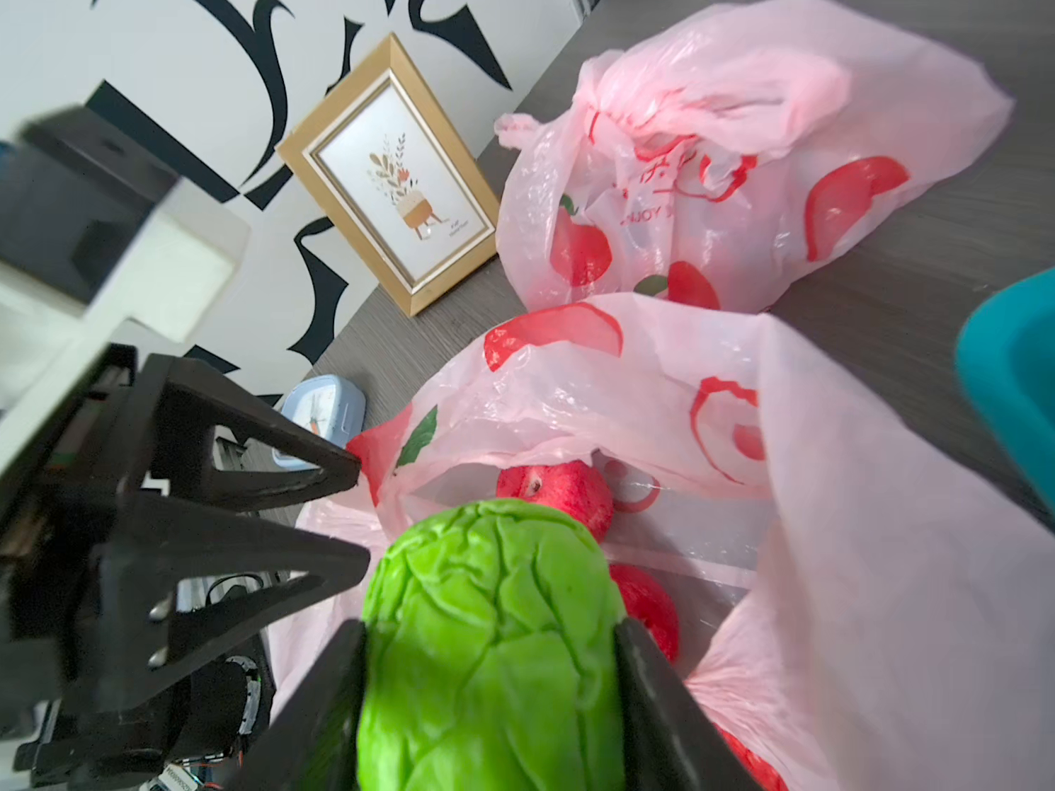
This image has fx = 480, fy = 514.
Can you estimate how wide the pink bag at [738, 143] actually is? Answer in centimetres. 14.4 cm or so.
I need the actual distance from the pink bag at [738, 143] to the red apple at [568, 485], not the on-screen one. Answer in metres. Best guess: 0.174 m.
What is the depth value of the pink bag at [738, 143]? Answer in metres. Close to 0.222 m.
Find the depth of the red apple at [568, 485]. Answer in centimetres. The red apple at [568, 485] sits about 24.6 cm away.
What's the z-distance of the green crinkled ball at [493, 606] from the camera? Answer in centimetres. Somewhere near 7.6 cm.
